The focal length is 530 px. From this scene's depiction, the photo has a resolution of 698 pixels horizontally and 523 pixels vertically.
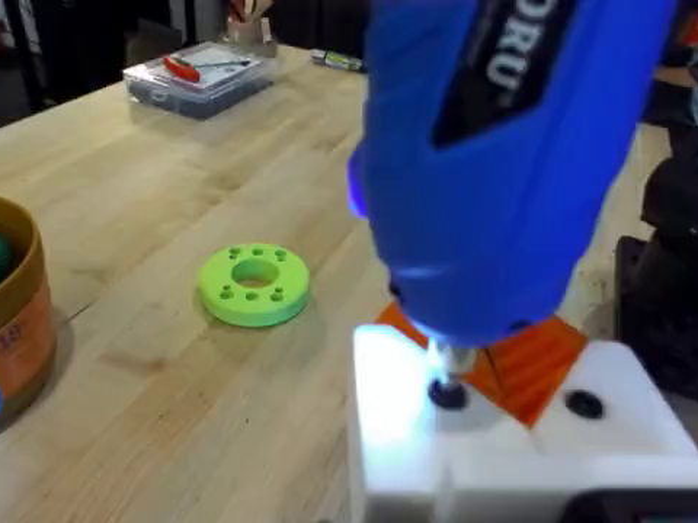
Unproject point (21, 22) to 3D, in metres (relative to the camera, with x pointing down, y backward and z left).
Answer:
(-1.097, -2.383, 1.505)

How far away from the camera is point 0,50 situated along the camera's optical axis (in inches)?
126.55

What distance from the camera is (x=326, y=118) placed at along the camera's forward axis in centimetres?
74.3

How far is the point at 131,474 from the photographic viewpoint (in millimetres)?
296

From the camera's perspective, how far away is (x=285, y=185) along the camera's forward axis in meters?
0.58

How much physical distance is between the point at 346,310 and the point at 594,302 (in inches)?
8.69

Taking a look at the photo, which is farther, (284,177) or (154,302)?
(284,177)

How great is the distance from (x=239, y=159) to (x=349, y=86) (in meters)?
0.31

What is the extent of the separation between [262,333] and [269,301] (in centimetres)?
2.5

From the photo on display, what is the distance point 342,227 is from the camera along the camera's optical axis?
0.53 meters

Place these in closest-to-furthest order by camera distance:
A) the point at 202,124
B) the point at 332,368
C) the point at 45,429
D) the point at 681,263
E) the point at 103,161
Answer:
the point at 45,429
the point at 332,368
the point at 681,263
the point at 103,161
the point at 202,124

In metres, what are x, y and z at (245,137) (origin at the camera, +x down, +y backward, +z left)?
(-0.158, -0.669, 0.132)

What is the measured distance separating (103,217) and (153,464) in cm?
27.9

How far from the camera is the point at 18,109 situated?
2633mm

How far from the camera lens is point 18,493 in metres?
0.28

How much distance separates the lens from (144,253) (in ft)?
1.50

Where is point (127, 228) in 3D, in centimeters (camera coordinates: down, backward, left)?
(-3.0, -48.5, 20.6)

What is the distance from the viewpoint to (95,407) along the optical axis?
32.7cm

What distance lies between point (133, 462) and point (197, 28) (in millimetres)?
3194

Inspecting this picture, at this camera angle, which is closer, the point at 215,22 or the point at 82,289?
the point at 82,289

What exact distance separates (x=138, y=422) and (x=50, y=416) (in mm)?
54

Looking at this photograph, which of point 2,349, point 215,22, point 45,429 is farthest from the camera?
point 215,22

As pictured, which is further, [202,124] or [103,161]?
[202,124]
